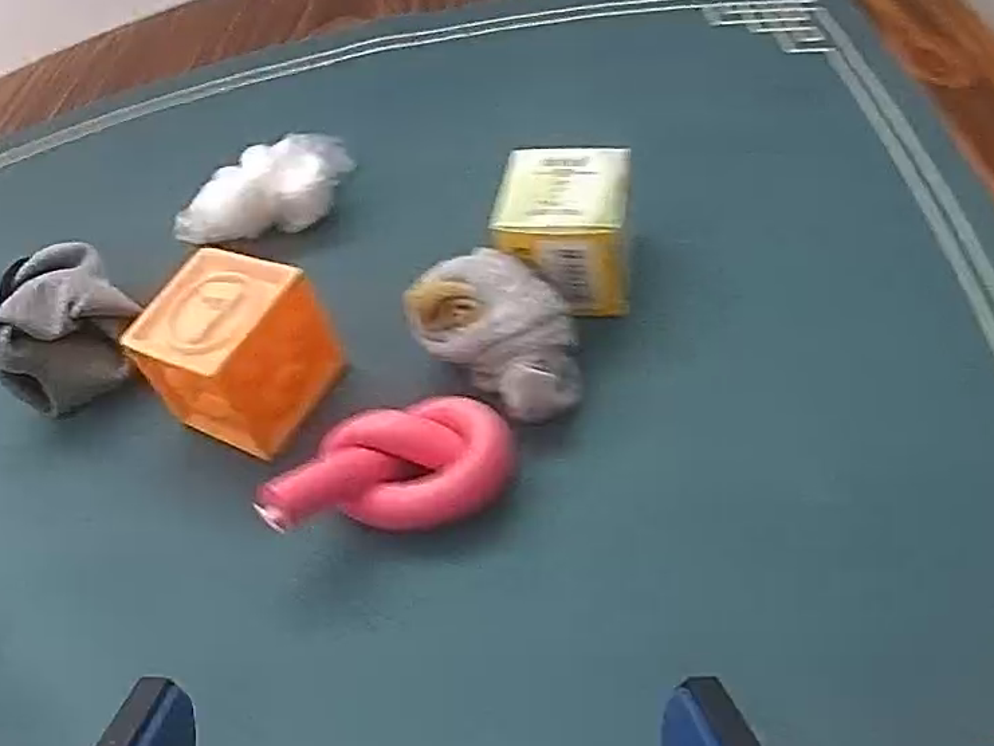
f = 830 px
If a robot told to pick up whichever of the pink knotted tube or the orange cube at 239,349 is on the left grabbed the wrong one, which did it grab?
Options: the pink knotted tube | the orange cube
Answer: the pink knotted tube
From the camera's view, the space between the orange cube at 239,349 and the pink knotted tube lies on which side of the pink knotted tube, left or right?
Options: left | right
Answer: left
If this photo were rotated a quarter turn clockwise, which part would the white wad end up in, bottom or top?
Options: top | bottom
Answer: top
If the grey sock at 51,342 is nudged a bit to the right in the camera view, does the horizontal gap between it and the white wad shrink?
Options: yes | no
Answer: yes
